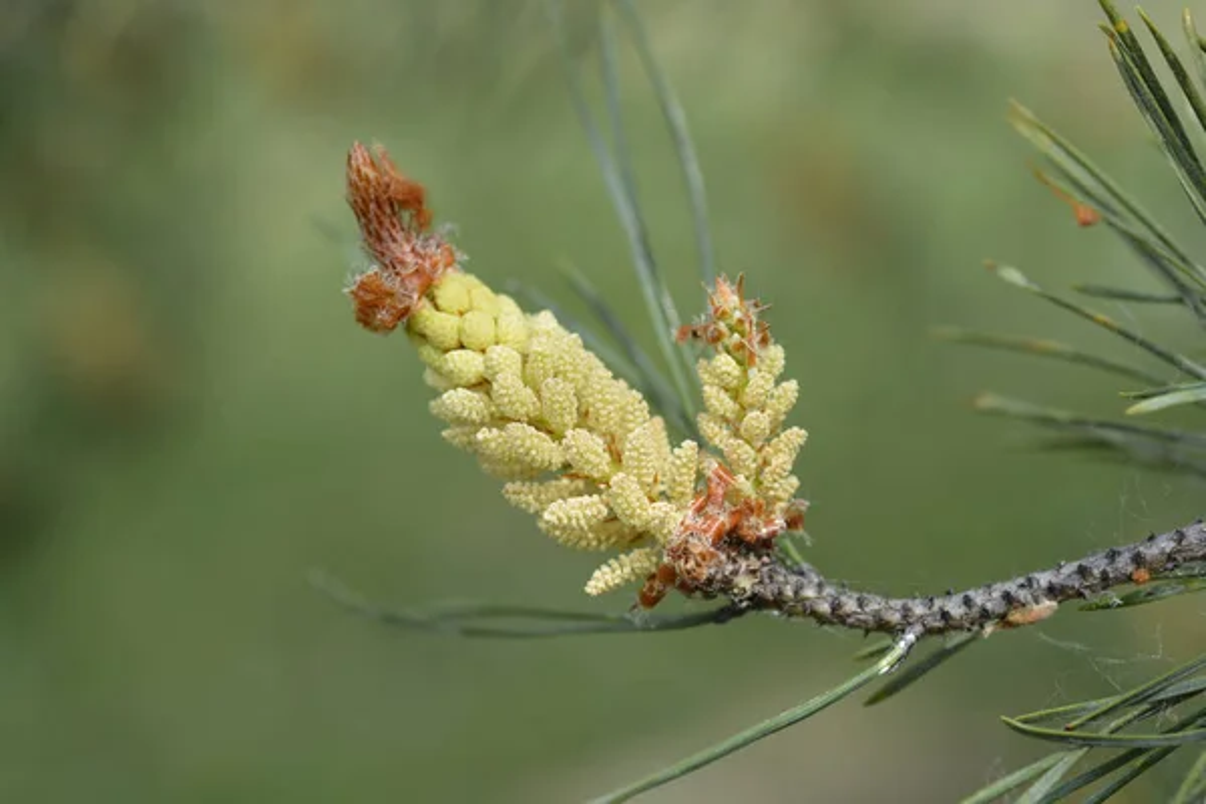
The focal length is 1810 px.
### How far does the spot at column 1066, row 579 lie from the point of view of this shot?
4.5 inches

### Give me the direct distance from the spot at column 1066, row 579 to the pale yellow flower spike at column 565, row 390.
1.4 inches

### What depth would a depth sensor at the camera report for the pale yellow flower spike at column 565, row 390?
4.7 inches

